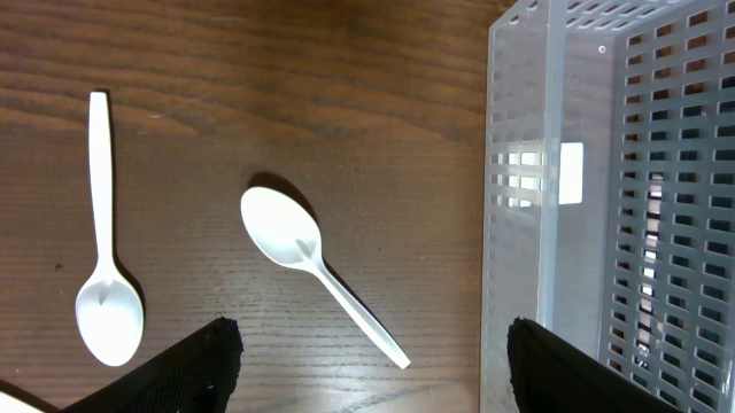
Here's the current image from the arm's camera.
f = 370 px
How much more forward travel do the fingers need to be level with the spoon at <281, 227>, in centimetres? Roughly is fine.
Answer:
About 14 centimetres, forward only.
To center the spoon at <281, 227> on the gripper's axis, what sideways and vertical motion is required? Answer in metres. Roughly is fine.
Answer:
It's 0.06 metres left and 0.04 metres down.
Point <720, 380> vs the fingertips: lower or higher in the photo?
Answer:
Point <720, 380> is lower in the photo.
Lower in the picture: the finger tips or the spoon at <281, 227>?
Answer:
In the picture, the finger tips appear lower than the spoon at <281, 227>.
